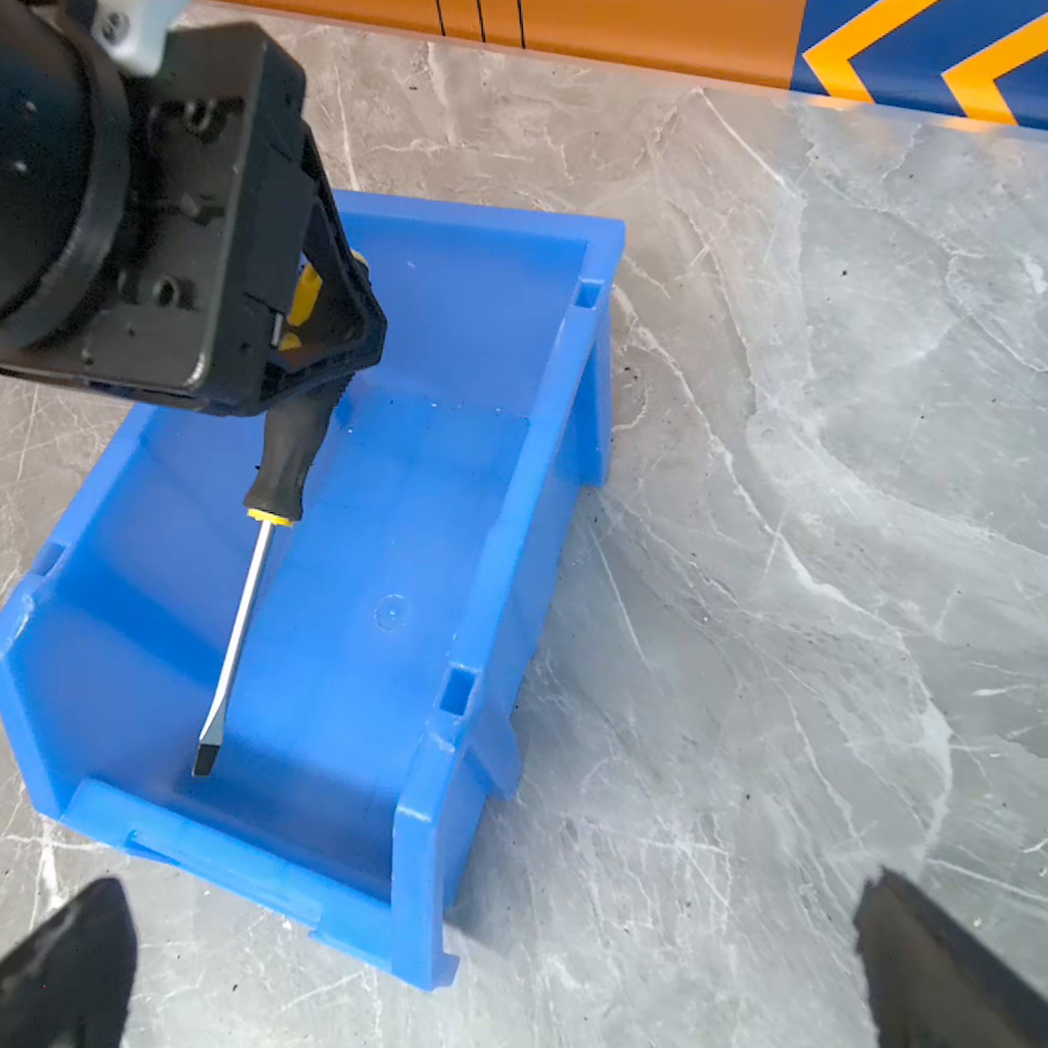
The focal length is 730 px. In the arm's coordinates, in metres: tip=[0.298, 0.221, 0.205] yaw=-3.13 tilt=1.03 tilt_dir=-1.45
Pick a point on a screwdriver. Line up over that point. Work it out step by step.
Screwdriver: pixel (284, 500)
Going straight down, the gripper lands at: (580, 955)
Error right in the image ≈ -0.076 m
Error up in the image ≈ 0.109 m
Image right, in the arm's axes = (cos(yaw), sin(yaw)) = (cos(-3.13), sin(-3.13)) = (-1.000, -0.012)
Image up, in the arm's axes = (-sin(yaw), cos(yaw)) = (0.012, -1.000)
Move = error right × image right + error up × image up = -0.076 × (-1.000, -0.012) + 0.109 × (0.012, -1.000) = (0.077, -0.108) m
New position = tip + move = (0.298, 0.221) + (0.077, -0.108) = (0.375, 0.113) m
Distance to move = √(0.077² + (-0.108)²) = 0.133 m
Lined up to begin with (within 0.02 m)? 0.133 ≥ 0.02, so no
